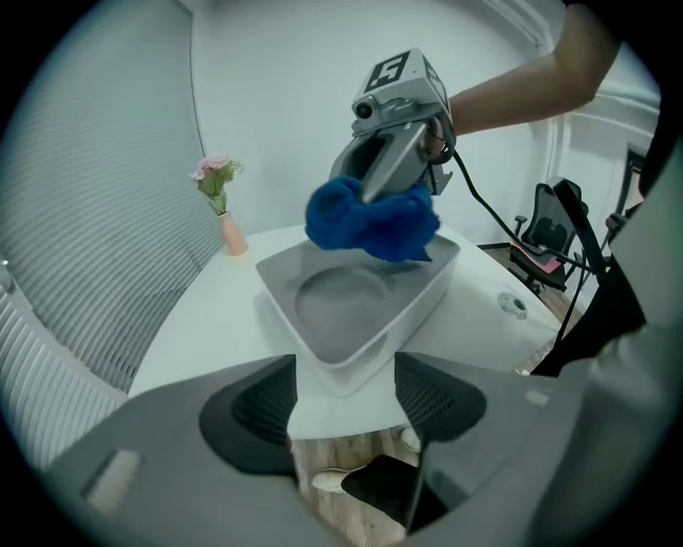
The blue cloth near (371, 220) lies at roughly 109 millimeters from the camera.
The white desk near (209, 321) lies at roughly 249 millimeters from the camera.
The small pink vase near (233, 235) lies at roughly 409 millimeters from the camera.
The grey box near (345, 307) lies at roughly 144 millimeters from the camera.
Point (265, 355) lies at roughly 201 millimeters from the camera.
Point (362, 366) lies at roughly 126 millimeters from the camera.
